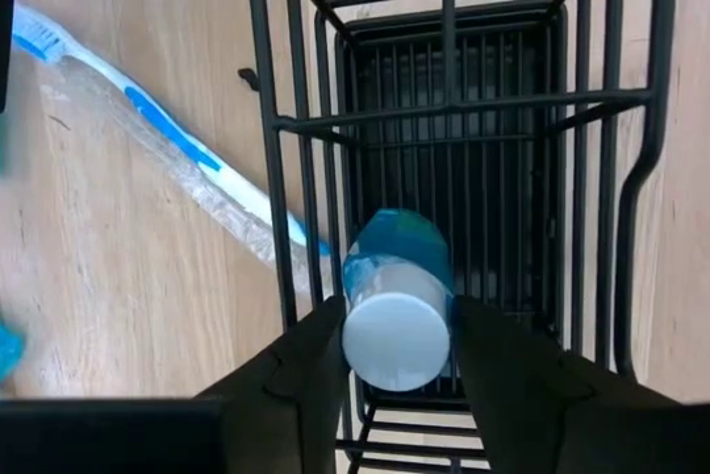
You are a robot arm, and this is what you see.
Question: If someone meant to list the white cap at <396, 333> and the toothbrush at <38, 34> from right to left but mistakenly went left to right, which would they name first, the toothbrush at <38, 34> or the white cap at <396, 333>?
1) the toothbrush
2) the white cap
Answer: 1)

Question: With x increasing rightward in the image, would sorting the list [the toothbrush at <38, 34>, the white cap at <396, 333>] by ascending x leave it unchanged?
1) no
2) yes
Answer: 2)

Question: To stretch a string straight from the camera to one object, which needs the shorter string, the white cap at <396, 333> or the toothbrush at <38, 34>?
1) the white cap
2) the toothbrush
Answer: 1)

